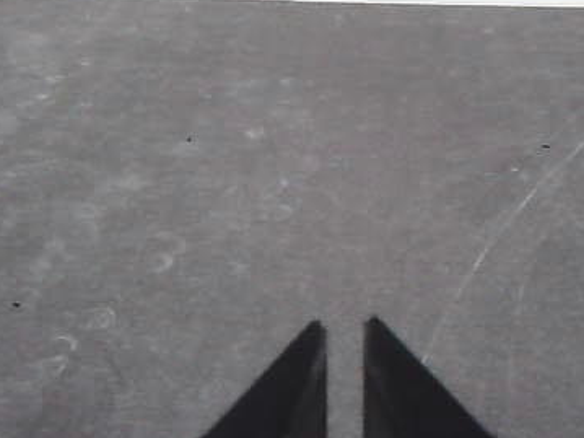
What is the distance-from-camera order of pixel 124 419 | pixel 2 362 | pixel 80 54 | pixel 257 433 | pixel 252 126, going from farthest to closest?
1. pixel 80 54
2. pixel 252 126
3. pixel 2 362
4. pixel 124 419
5. pixel 257 433

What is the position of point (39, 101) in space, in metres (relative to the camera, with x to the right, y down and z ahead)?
(-0.172, -0.081, 0.511)

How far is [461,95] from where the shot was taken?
0.52 m

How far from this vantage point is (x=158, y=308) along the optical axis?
1.094 feet

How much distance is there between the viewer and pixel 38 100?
0.51 m

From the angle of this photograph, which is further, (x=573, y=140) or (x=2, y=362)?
(x=573, y=140)

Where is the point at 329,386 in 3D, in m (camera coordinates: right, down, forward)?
(0.015, 0.066, 0.294)

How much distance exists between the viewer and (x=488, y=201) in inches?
15.96

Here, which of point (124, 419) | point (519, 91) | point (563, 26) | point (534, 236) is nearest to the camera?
point (124, 419)

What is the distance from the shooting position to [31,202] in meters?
0.41

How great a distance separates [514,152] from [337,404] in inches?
9.29

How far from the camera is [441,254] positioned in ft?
1.20

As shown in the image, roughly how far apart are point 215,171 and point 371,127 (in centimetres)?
11.3

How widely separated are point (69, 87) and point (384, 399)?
1.578 ft

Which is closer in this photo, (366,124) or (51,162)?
(51,162)

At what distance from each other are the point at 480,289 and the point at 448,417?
263 millimetres

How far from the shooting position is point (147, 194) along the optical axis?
1.352 ft

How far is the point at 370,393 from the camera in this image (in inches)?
4.28

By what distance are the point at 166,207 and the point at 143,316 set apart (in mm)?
87

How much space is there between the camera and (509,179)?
426 millimetres

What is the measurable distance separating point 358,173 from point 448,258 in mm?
92

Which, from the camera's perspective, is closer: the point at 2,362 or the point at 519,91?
the point at 2,362

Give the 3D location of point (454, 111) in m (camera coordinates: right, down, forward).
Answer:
(0.114, -0.075, 0.503)
